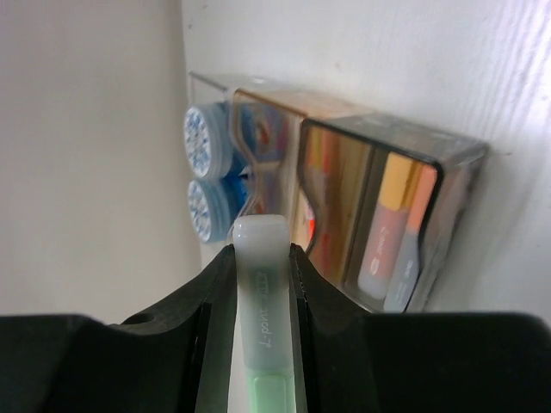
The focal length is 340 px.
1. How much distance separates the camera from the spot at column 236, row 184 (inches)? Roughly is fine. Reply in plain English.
The camera sees the spot at column 236, row 184 at a depth of 12 inches.
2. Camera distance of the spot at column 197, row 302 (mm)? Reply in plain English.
Seen from the camera, the spot at column 197, row 302 lies at a depth of 85 millimetres.
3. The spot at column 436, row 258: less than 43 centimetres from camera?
Yes.
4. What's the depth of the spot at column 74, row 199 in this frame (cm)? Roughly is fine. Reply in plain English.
The spot at column 74, row 199 has a depth from the camera of 43 centimetres.
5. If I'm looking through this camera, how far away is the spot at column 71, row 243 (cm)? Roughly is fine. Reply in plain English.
Measured from the camera, the spot at column 71, row 243 is 45 centimetres away.
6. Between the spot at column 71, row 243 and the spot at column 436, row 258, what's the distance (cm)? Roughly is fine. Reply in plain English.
The actual distance between the spot at column 71, row 243 and the spot at column 436, row 258 is close to 44 centimetres.
